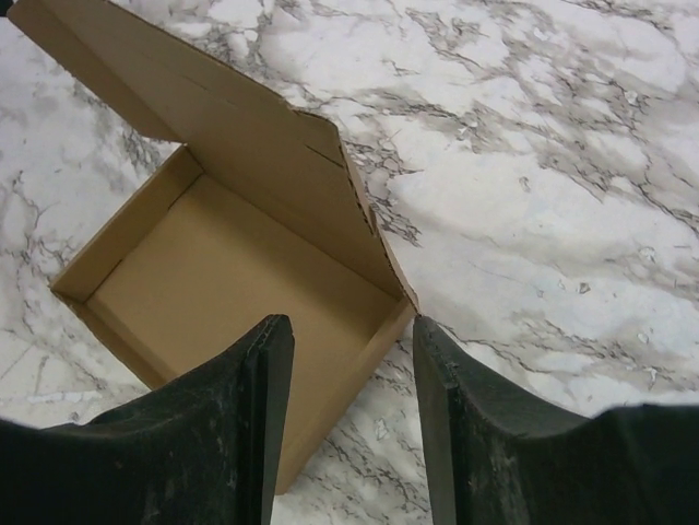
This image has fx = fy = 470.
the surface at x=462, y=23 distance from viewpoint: 14.9 in
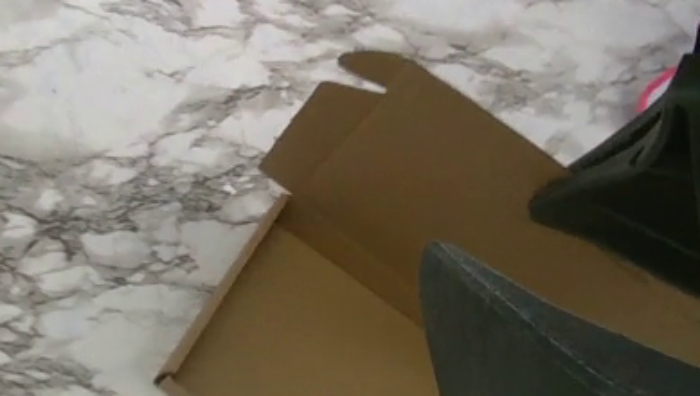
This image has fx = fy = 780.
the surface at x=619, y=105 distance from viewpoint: 26.5 in
